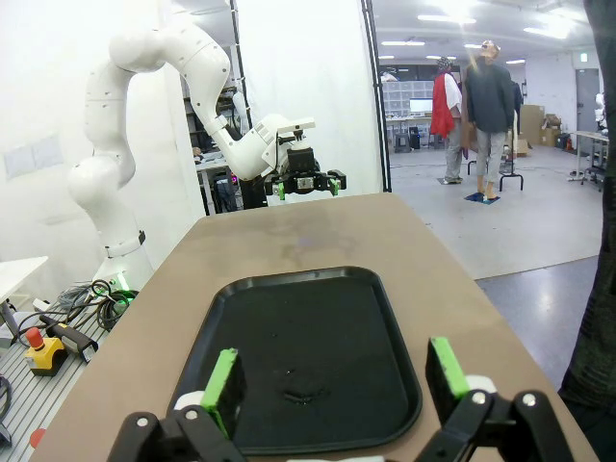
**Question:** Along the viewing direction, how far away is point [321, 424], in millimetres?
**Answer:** 306 mm.

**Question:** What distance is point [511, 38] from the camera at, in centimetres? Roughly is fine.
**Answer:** 504 cm.

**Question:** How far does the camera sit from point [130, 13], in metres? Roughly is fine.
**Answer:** 1.44 m.

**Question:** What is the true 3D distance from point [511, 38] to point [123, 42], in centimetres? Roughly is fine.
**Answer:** 719 cm.

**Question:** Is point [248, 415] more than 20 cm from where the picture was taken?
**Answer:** Yes.

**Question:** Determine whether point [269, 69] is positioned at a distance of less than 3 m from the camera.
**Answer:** Yes.

